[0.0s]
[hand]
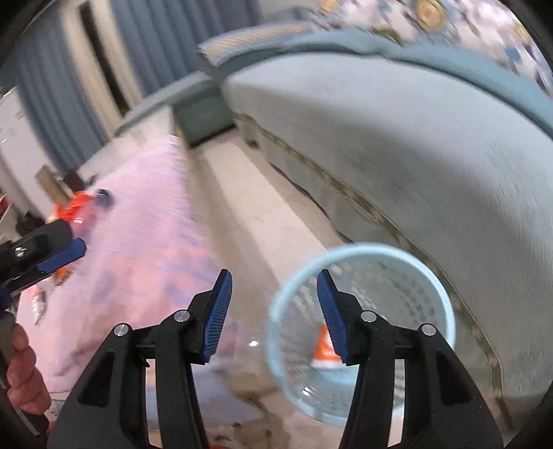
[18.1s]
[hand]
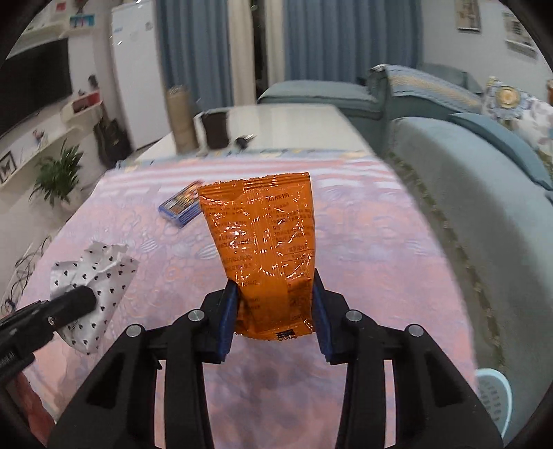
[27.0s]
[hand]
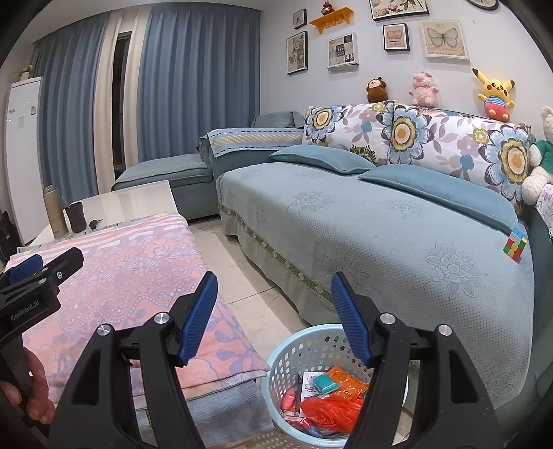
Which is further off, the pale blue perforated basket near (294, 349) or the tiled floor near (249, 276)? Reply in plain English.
The tiled floor, by depth.
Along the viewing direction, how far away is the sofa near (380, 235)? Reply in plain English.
17.5 in from the camera.
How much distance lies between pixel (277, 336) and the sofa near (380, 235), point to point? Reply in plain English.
Somewhere around 19.2 in.
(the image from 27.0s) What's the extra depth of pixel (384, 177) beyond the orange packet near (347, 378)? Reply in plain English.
Roughly 13.8 in farther from the camera.
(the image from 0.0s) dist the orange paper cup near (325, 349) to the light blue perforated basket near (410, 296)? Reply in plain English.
Somewhere around 8.0 in.
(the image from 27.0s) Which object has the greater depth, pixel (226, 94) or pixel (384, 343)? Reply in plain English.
Pixel (226, 94), by depth.
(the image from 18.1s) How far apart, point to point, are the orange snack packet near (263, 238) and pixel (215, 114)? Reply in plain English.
I'd say 19.2 in.
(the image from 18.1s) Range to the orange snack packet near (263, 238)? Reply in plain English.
That's 4.1 in.
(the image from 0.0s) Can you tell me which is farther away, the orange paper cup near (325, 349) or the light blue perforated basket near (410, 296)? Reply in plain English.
The orange paper cup is further.
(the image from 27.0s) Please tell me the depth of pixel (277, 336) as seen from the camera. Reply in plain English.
26.3 in from the camera.
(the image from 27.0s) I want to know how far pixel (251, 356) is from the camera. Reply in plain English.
Pixel (251, 356) sits about 8.4 in away.
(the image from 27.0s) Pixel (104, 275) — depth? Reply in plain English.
I'd estimate 12.5 in.
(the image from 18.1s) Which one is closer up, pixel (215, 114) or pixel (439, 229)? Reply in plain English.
Pixel (215, 114) is nearer.
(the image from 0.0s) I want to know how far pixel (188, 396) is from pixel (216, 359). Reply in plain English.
4.2 in or so.
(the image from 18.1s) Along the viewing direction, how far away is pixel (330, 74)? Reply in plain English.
Estimated at 67.3 in.
